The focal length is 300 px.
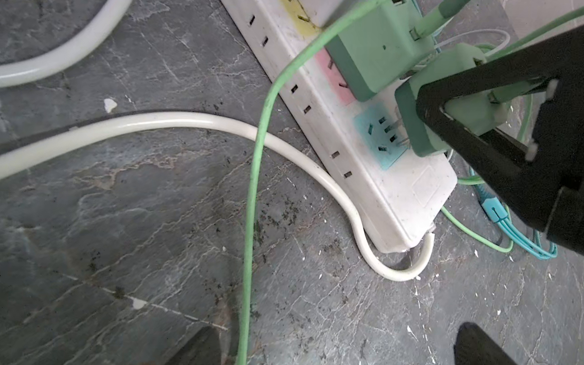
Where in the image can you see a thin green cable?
[251,217]

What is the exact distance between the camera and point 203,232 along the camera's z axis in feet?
0.477

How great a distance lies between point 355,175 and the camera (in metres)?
0.170

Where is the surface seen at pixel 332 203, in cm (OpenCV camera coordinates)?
(2.6, 1.1, 18.3)

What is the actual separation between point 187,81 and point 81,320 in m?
0.104

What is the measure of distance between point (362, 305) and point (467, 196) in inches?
6.03

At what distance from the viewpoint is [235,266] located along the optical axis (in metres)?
0.147

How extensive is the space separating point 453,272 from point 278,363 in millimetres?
150

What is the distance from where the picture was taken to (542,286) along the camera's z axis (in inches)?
10.87

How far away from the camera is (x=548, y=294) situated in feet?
0.911

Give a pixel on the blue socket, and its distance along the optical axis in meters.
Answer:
[376,137], 0.174 meters

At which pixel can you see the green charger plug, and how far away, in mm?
(451,72), 136 mm

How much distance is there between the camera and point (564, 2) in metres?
0.452

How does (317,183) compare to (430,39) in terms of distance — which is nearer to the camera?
(430,39)

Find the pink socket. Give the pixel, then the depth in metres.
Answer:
(336, 76), 0.172 metres

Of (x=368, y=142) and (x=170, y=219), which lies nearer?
(x=170, y=219)

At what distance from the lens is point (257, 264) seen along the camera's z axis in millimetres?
152

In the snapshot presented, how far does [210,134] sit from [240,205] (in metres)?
0.036

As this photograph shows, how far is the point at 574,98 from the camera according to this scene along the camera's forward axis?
0.082 m

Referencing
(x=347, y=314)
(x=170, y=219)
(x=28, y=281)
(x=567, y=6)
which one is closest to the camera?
(x=28, y=281)

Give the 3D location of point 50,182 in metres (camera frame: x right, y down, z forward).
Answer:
(-0.087, 0.000, 0.127)
